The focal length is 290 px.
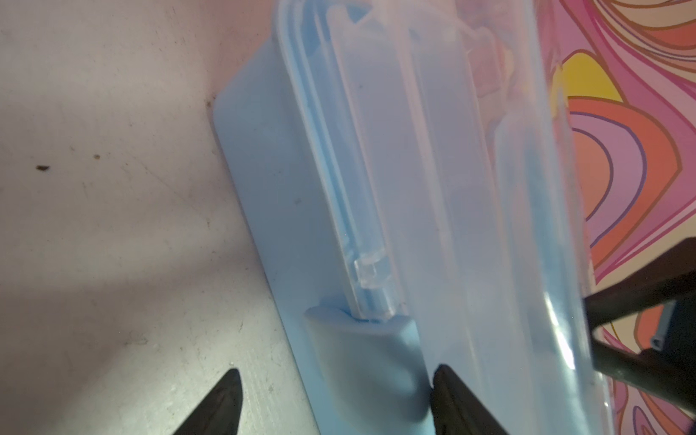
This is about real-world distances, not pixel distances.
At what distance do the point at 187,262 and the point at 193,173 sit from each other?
0.123 ft

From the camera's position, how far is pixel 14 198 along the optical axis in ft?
0.282

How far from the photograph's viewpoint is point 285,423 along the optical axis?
0.147 metres

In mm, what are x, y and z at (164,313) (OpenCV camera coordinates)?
(-74, 37, 111)

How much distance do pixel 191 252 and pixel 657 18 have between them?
63.0 centimetres

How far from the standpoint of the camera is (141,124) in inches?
4.46

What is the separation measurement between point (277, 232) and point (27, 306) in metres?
0.084

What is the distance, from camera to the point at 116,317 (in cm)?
10.1

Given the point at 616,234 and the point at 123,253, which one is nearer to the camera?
the point at 123,253

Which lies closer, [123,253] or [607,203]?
[123,253]

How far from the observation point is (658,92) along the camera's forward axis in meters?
0.426

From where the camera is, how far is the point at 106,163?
0.103m

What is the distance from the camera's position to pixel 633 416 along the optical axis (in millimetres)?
534

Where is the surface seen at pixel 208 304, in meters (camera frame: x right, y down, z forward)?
(-0.063, 0.037, 0.125)

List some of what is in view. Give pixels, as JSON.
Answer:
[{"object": "blue latch", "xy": [365, 370]}]

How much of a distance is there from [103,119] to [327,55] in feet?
0.296

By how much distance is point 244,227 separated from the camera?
143 mm

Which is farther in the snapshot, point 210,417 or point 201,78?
point 201,78
